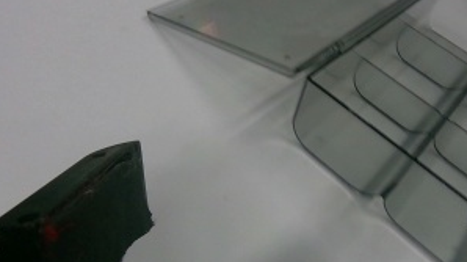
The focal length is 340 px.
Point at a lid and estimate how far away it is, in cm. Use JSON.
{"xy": [292, 13], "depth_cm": 25.9}
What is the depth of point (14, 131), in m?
0.163
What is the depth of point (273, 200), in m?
0.168
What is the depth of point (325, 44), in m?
0.244
